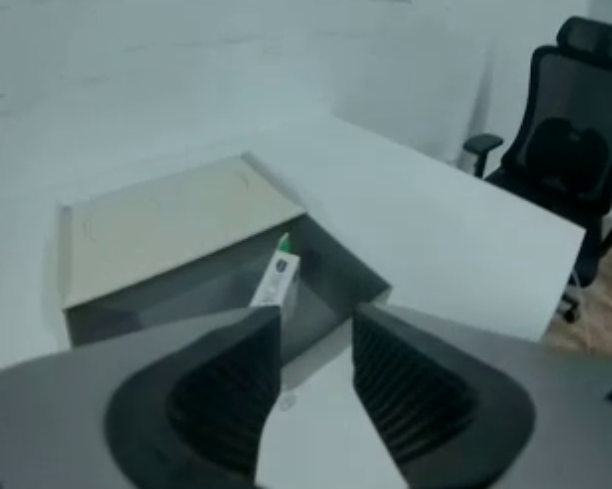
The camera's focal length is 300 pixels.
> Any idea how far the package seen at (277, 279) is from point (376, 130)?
Best guess: 704 mm.
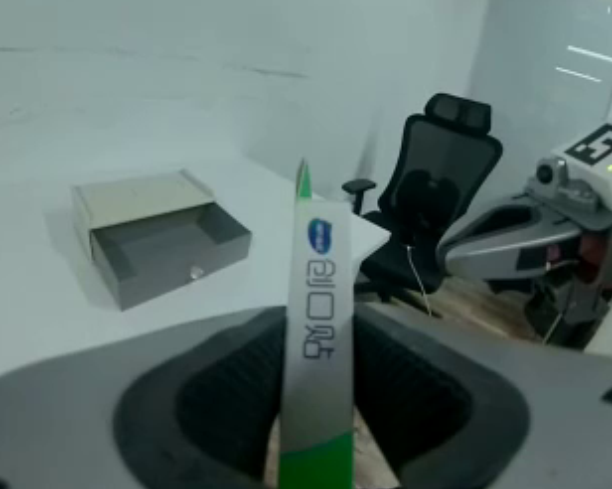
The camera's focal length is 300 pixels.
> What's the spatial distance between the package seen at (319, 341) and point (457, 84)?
Roughly 2291 mm.
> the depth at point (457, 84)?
1770 mm or so.
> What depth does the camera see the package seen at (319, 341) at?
The depth is 103 mm.
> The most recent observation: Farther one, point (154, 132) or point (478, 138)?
It's point (478, 138).
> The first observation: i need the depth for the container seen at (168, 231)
248 mm, roughly.
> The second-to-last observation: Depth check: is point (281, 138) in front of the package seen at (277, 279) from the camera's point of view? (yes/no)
no
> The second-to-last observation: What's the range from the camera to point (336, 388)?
It's roughly 226 mm from the lens.
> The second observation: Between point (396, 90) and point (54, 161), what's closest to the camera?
Point (54, 161), it seems.
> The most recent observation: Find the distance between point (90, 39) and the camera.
446 mm from the camera.
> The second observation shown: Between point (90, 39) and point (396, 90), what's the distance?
Roughly 1473 mm in a straight line.
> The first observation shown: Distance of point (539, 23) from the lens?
I'd estimate 1036 mm.
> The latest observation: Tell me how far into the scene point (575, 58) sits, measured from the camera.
Approximately 1254 mm.
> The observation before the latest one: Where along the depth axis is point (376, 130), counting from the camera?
Roughly 793 mm from the viewpoint.
